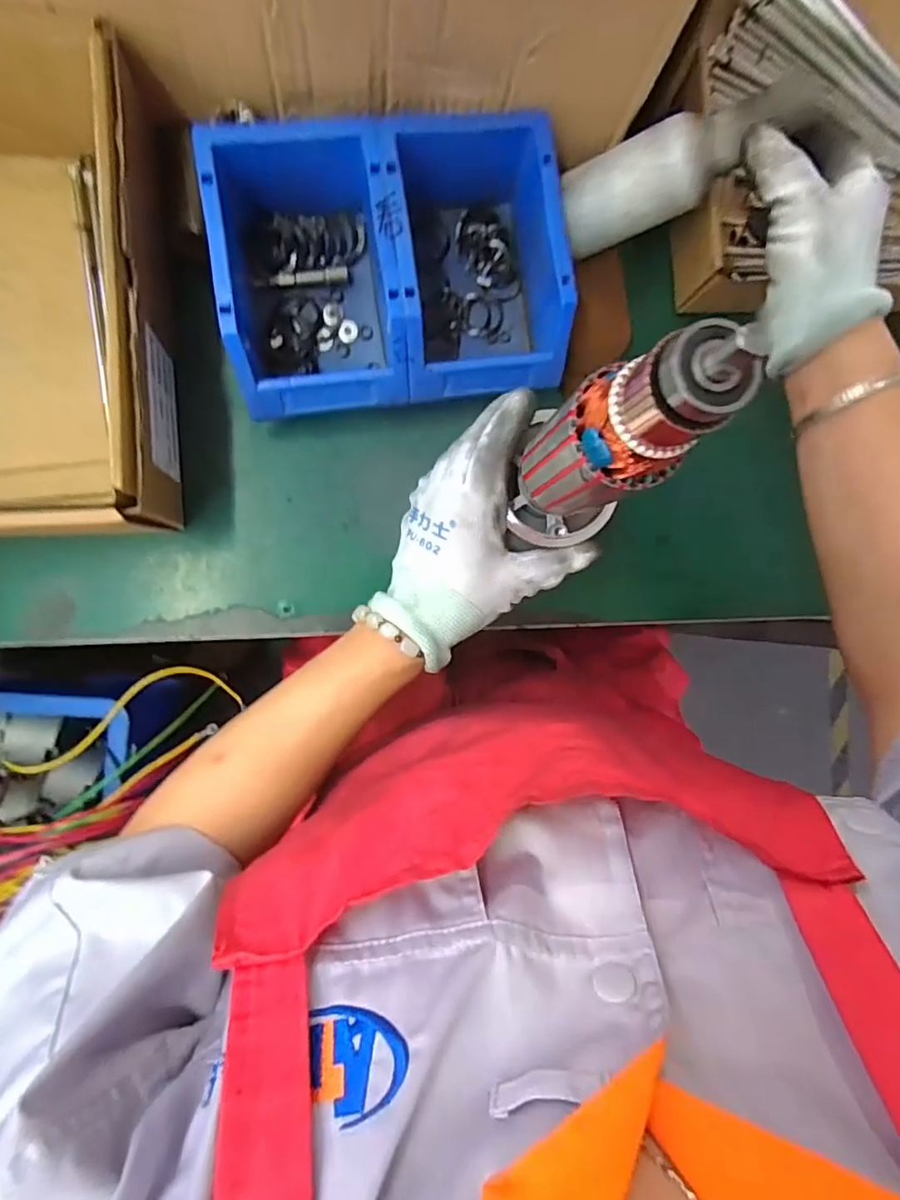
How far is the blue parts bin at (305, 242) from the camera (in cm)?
37.2
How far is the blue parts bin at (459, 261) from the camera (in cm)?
38.5
